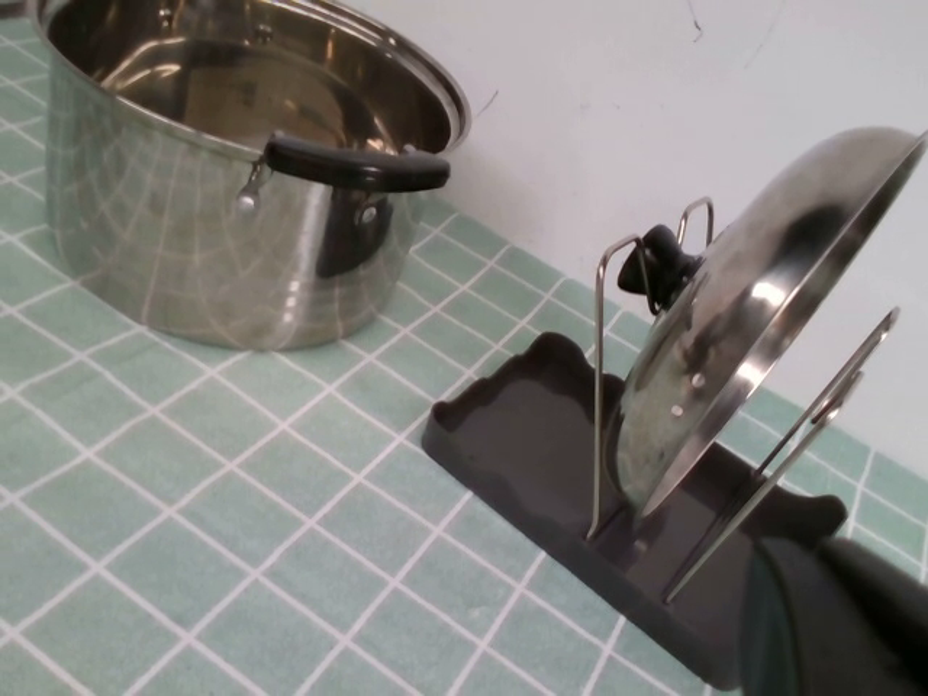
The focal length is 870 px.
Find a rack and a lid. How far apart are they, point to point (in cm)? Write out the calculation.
Rack: at (508, 435), depth ≈ 49.7 cm
Lid: at (740, 334), depth ≈ 33.5 cm
Offset across the image ≈ 9.5 cm
Depth offset = 49.7 − 33.5 = 16.2 cm
Total distance = √(offset across the image² + depth offset²) = √(9.5² + 16.2²) = 18.8 cm
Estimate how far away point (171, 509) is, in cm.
38.7
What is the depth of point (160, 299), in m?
0.449
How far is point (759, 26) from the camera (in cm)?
51.0
